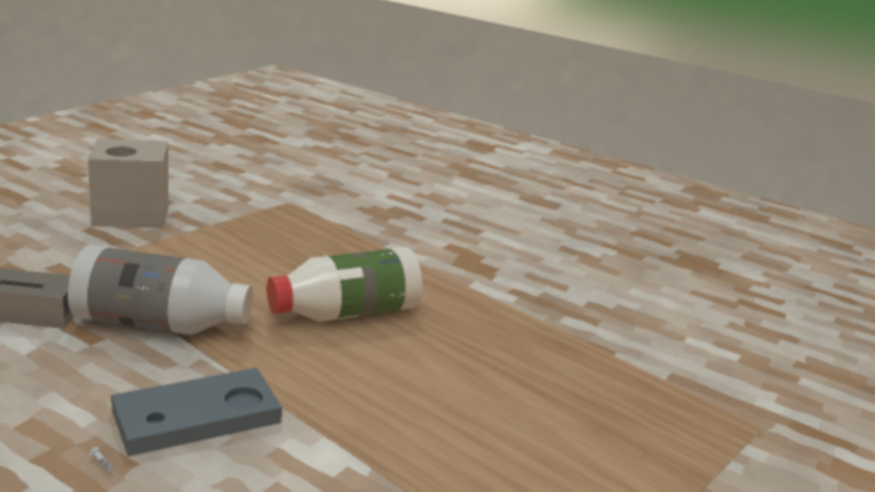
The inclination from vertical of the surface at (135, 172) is 0 degrees.
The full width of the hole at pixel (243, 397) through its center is 0.026 metres.
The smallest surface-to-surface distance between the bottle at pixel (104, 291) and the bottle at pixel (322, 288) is 0.016 metres.
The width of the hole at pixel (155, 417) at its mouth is 0.012 metres.
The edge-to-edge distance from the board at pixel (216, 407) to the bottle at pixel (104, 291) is 0.051 metres.
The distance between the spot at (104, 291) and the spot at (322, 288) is 0.165 metres.
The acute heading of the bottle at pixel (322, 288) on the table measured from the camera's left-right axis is 27 degrees.
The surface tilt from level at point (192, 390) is 0 degrees.
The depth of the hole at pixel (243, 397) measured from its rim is 0.006 metres.
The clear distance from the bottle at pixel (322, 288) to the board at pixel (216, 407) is 0.072 metres.
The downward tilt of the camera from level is 25 degrees.
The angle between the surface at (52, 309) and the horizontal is 90 degrees.
